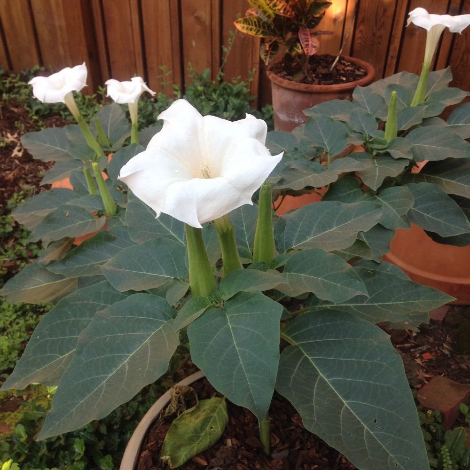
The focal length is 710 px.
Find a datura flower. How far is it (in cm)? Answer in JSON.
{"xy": [199, 165], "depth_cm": 67.4}
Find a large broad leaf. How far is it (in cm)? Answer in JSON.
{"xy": [115, 361], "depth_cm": 66.0}
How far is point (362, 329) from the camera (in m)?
0.688
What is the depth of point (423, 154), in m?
0.852
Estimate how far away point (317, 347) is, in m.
0.693
